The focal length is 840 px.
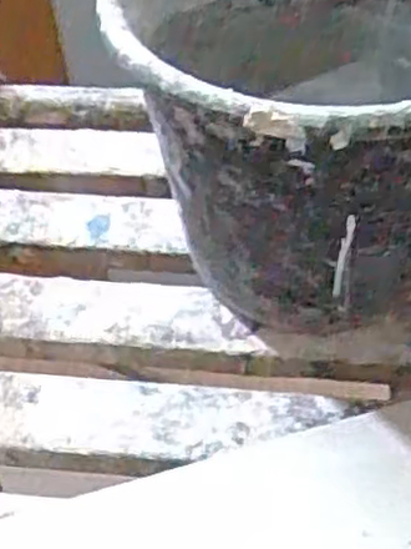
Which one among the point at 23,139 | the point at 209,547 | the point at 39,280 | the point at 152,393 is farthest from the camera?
the point at 23,139

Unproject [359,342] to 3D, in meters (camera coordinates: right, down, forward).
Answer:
(0.112, 0.050, 0.617)

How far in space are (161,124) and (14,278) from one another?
221 mm

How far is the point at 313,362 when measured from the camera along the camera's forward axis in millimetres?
622

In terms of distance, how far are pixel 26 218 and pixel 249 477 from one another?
0.324 metres

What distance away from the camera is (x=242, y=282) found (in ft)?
1.974

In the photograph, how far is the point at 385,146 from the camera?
0.448 metres

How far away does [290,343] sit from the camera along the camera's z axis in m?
0.625

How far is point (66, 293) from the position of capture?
0.667m

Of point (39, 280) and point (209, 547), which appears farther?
point (39, 280)

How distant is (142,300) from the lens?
66.0 cm

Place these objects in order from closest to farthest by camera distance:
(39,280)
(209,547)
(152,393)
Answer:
(209,547)
(152,393)
(39,280)

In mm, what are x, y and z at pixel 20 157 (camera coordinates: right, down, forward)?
(-175, -110, 796)

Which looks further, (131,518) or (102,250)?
(102,250)

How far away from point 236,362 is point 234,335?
0.021 m

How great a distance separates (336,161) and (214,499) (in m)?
0.216

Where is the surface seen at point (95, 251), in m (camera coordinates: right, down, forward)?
(-0.093, -0.019, 0.705)

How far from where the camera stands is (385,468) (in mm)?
517

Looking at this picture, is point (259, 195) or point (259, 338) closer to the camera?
point (259, 195)

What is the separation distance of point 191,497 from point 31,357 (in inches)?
7.70

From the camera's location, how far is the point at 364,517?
49.9 centimetres

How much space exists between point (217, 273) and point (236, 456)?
0.138m

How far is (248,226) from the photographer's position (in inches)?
21.52
